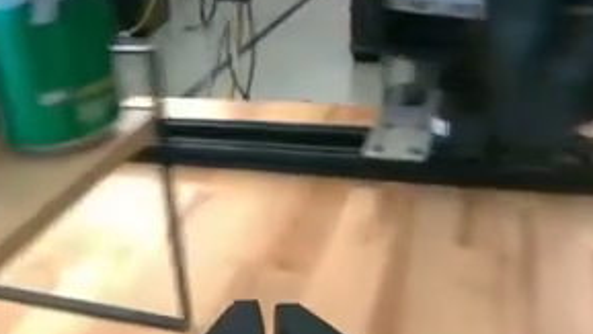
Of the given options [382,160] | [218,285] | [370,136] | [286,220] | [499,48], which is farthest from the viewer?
[370,136]

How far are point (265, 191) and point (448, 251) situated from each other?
6.66 inches

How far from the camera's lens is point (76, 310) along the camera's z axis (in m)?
0.432

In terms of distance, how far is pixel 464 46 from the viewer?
0.322 metres

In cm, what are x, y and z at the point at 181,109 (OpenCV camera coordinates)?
(-13.5, -6.6, 76.7)

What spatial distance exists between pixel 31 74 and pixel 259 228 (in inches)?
10.81

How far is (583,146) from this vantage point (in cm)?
58.7

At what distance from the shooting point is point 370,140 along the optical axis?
614mm

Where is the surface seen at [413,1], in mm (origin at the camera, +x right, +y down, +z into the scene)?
(52, -75, 318)

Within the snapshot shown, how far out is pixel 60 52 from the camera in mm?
283

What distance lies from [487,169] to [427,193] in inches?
2.02

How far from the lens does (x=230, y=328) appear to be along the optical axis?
0.300 ft

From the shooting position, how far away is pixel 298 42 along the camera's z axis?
4025mm

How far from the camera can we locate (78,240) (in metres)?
0.517

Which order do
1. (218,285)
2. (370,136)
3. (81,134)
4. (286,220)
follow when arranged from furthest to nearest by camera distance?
(370,136), (286,220), (218,285), (81,134)

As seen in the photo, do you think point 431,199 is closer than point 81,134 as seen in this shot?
No

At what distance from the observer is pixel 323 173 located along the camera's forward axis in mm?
606

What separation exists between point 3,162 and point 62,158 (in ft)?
0.097

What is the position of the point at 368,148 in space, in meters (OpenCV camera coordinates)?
(0.061, -0.015, 0.602)

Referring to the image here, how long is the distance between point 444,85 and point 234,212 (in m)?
0.199

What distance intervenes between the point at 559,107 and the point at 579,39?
3.0cm

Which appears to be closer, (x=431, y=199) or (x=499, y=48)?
(x=499, y=48)
